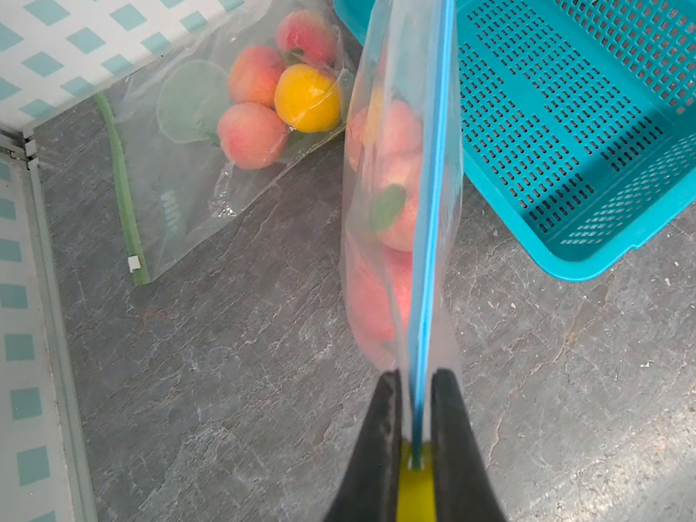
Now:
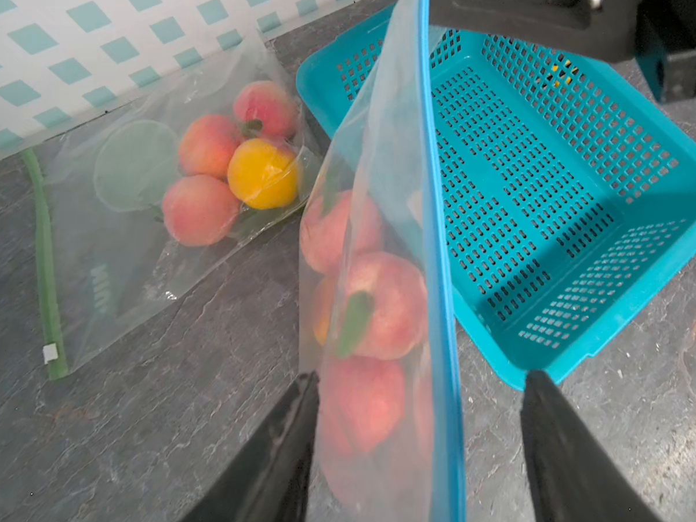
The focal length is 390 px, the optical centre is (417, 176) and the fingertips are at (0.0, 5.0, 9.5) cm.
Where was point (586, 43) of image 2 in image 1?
out of view
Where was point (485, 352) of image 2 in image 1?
[525, 249]
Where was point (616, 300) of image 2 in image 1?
[660, 198]
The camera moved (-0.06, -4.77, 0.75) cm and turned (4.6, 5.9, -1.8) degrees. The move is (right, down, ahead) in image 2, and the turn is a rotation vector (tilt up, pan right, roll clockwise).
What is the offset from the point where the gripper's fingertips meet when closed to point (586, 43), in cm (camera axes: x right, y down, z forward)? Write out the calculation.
Same point in image 1: out of view, so can't triangulate
Depth by eye ≈ 14.5 cm
Right of the camera ≈ 6.3 cm
Down from the camera ≈ -4.6 cm
From the fingertips = (right, down, depth) - fingertips = (6.3, -4.6, 14.5) - (0.0, 5.0, 9.5) = (6.3, -9.6, 5.0) cm
Is that point where the fingertips would close? no
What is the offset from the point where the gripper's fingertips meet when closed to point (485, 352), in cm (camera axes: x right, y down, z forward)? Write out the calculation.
Same point in image 1: (525, 249)
Lens distortion: small
Without the rotation = (525, 249) rotated by (-4.6, -5.9, 1.8) degrees = (482, 283)
Parallax in y = 283 - 352 = -69 px
Pixels from centre = 283 - 176 = 107 px
Depth = (focal length × move down - pixels from centre × move ahead) / parallax = (390 × (-4.77) - 107 × 0.75) / (-69) = (-1860.3 - 80.25) / (-69) = -1940.55 / (-69) = 28.1 cm
Right of the camera ≈ 4.9 cm
Down from the camera ≈ 11.9 cm
From the fingertips = (right, down, depth) - fingertips = (4.9, 11.9, 28.1) - (0.0, 5.0, 9.5) = (4.9, 6.9, 18.6) cm
Is that point where the fingertips would close? no
